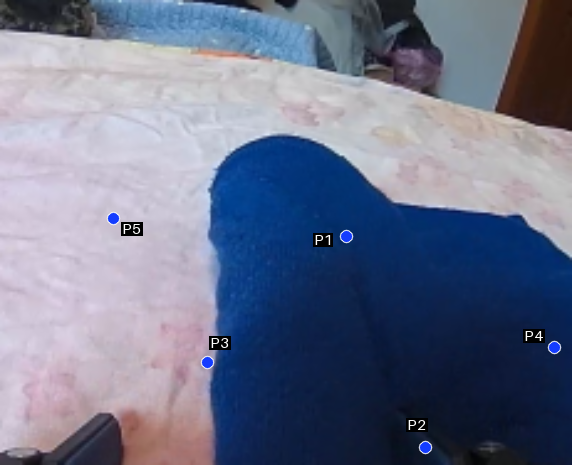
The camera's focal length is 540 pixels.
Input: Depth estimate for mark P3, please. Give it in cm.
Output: Approximately 19.1 cm.
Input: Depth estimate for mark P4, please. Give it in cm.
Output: Approximately 17.8 cm.
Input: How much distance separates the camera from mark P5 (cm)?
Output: Approximately 25.5 cm.
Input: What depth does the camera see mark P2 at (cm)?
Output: Approximately 11.6 cm.
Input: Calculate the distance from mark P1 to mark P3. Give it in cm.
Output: Approximately 6.7 cm.
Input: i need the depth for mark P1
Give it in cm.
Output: Approximately 19.5 cm.
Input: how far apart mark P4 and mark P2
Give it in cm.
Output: Approximately 9.0 cm.
